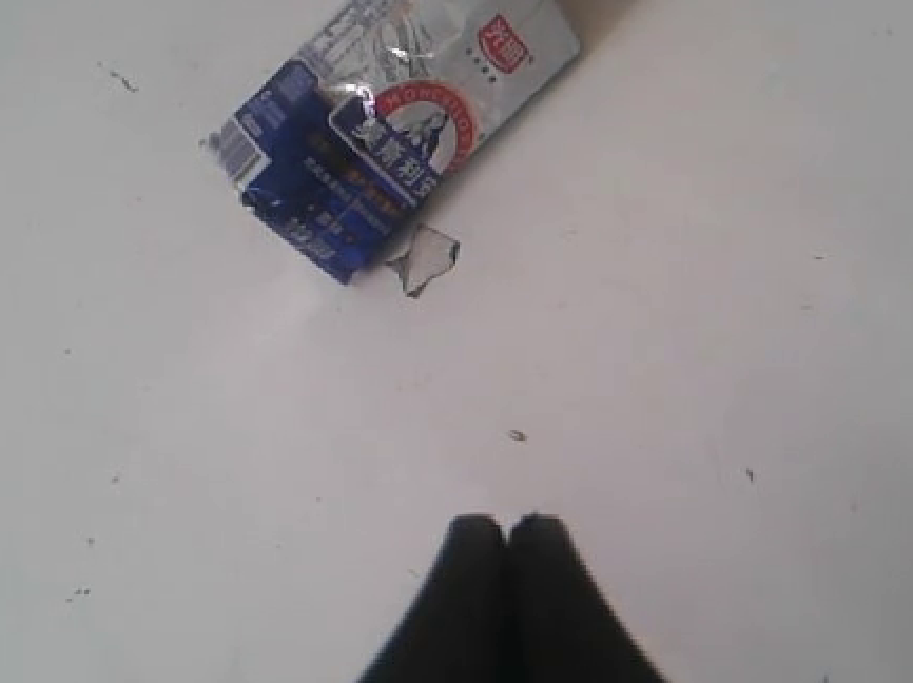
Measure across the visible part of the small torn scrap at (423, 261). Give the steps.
Physical span ~ 1.9 cm
Opposite edges: (403, 286), (446, 234)
Span in the image = sqrt((446 - 403)**2 + (286 - 234)**2) = 67 px
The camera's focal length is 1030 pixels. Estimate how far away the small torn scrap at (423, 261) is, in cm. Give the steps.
Distance = focal length * physical span / span in the image = 1030 * 1.9 / 67 = 29.2 cm
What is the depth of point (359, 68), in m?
0.263
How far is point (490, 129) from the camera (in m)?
0.286
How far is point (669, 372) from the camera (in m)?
0.229
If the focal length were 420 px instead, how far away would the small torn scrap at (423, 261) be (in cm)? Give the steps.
Distance = focal length * physical span / span in the image = 420 * 1.9 / 67 = 11.9 cm
